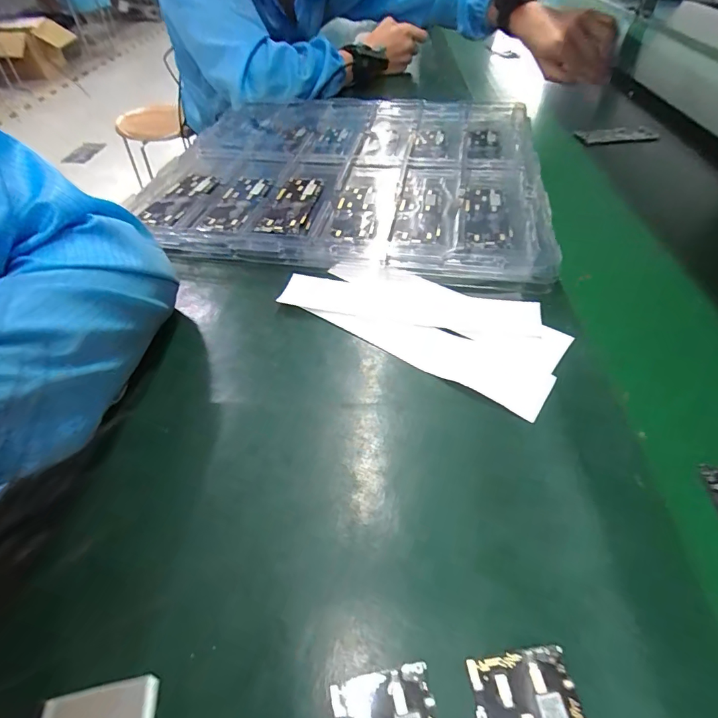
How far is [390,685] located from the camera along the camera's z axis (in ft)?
0.606

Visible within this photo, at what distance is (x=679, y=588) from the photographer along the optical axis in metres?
0.208

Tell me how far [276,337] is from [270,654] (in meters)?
0.217

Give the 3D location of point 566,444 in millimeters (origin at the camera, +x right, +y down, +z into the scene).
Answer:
(131, 54, 264)

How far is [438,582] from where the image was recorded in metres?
0.215

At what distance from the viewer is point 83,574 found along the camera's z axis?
0.210m

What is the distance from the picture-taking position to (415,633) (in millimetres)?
199

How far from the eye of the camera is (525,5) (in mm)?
627

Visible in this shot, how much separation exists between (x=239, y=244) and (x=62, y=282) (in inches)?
7.08

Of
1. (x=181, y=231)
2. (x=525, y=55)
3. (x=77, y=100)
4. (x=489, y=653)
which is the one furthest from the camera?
(x=77, y=100)

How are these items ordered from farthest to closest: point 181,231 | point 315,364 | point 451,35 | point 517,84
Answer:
1. point 517,84
2. point 451,35
3. point 181,231
4. point 315,364

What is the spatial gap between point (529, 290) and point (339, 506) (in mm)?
249

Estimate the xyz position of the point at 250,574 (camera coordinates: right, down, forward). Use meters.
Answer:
(-0.056, 0.112, 0.217)

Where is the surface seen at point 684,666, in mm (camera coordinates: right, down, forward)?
(146, 138, 187)

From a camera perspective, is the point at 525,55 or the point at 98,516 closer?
the point at 98,516

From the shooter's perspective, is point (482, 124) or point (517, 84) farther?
point (517, 84)

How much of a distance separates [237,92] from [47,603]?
0.748 m

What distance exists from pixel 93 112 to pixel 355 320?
56.41 inches

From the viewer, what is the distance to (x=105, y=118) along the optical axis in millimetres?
1293

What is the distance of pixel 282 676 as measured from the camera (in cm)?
18.8

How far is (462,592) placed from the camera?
212 mm

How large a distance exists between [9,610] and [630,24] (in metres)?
1.758
